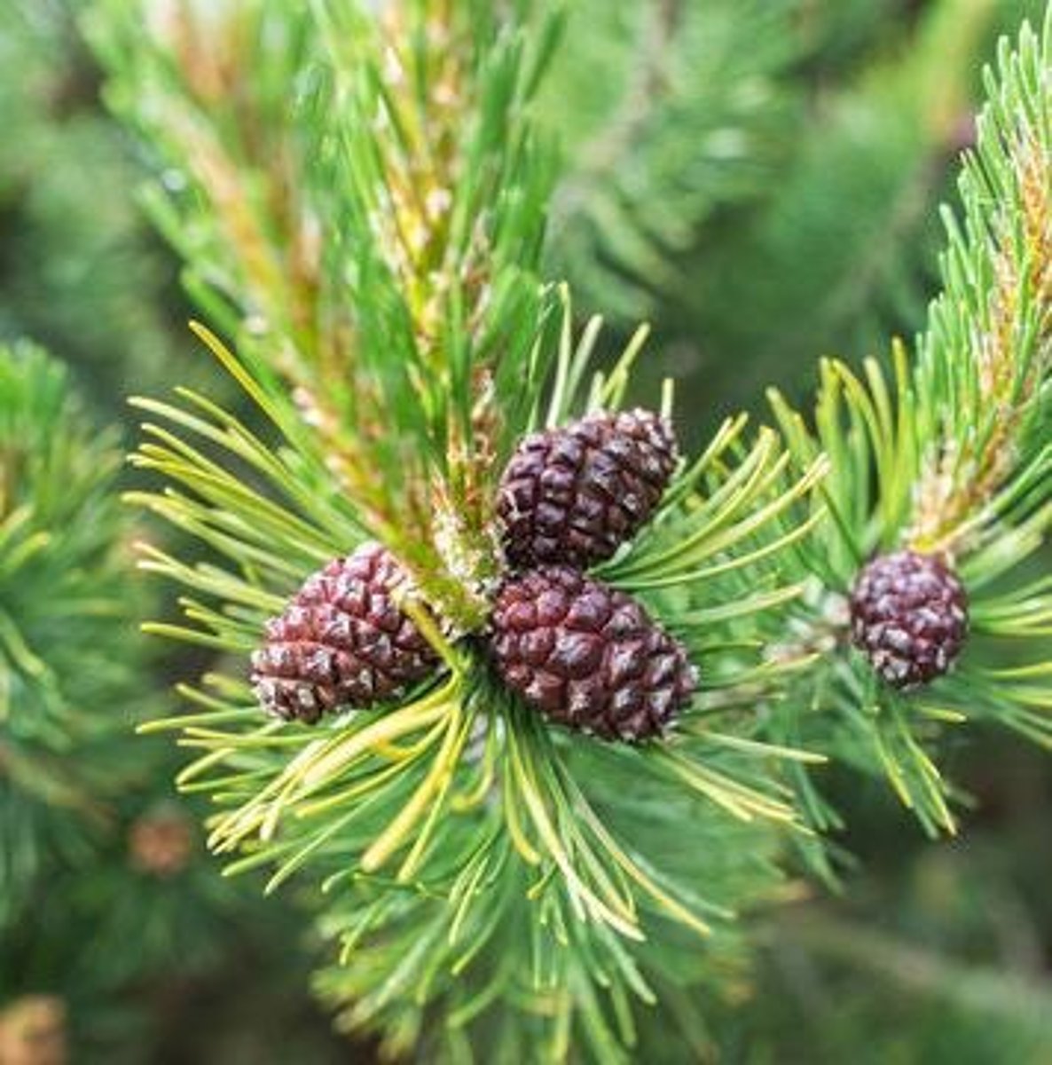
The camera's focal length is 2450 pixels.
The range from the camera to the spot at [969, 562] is 42.0 centimeters.
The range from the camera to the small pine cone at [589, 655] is 36.6 centimeters.
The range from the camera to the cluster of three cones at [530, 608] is 36.7 centimeters.
